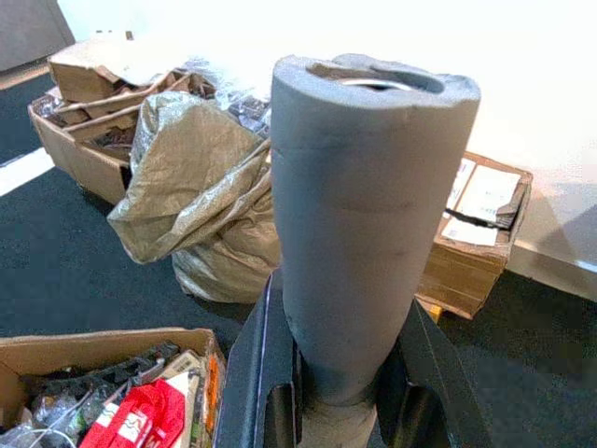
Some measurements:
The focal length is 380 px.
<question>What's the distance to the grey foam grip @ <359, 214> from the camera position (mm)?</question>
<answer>61 millimetres.</answer>
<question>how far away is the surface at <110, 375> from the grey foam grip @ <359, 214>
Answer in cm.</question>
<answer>86.8 centimetres.</answer>
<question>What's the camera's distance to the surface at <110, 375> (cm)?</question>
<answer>77.0 centimetres.</answer>
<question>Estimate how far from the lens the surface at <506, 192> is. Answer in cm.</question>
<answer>83.8 centimetres.</answer>
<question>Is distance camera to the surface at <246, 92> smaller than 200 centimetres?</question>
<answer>Yes.</answer>
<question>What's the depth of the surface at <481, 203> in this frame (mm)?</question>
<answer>842 millimetres.</answer>
